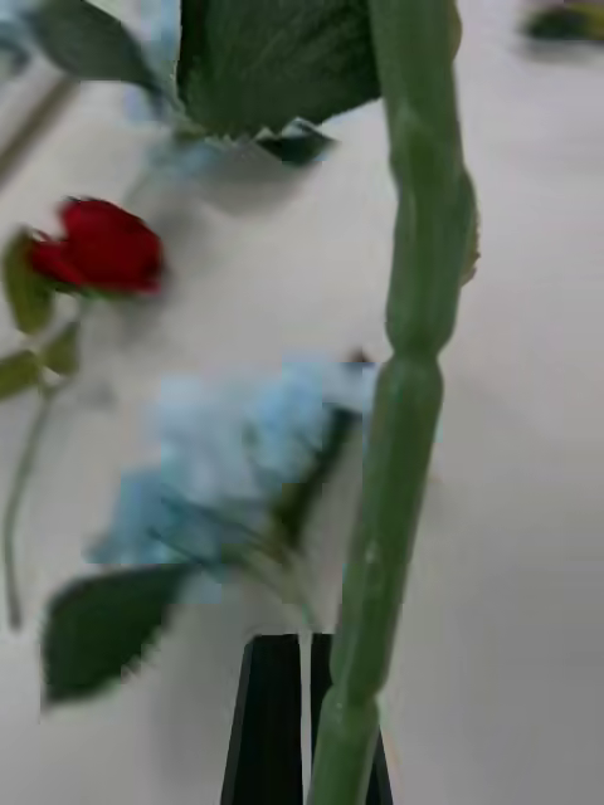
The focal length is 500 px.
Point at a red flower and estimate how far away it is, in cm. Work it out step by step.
Location: (97, 244)
Endpoints: (89, 288), (108, 202)
Apparent size = √((108 - 89)² + (288 - 202)²) = 88 px
Real size ≈ 5.9 cm
Depth = focal length × real size / apparent size = 500 × 5.9 / 88 = 33.5 cm
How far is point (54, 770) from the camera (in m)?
0.292
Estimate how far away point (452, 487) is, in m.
0.242
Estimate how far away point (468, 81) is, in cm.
31.9
